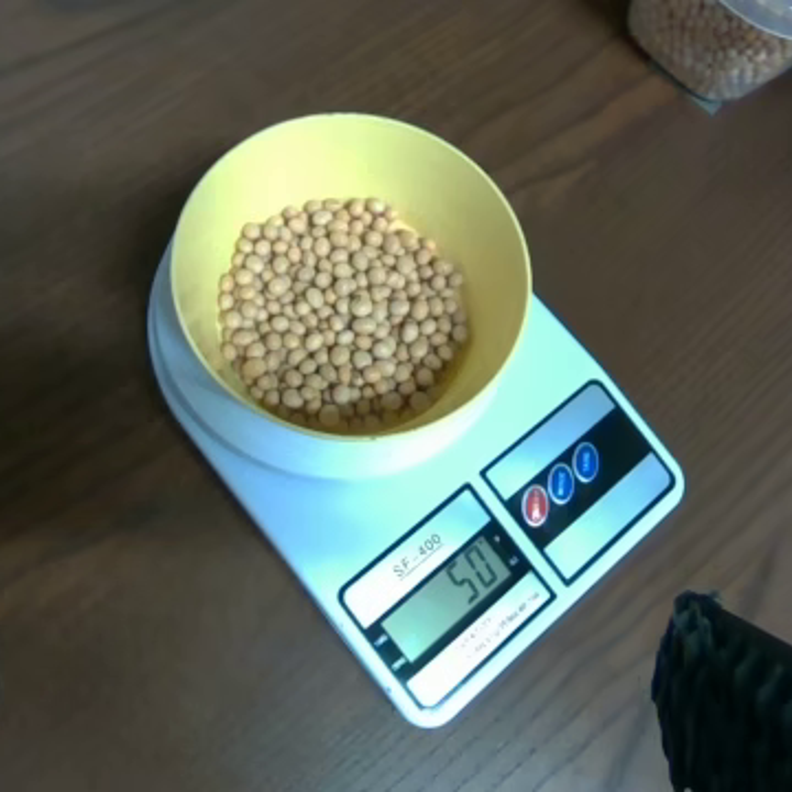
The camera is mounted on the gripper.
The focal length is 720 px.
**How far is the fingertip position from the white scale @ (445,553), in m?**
0.183 meters

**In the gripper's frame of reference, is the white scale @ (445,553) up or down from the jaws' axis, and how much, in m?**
down by 0.100 meters

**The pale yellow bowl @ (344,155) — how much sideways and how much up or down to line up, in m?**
right by 0.007 meters and up by 0.036 meters

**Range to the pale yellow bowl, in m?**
0.267 meters

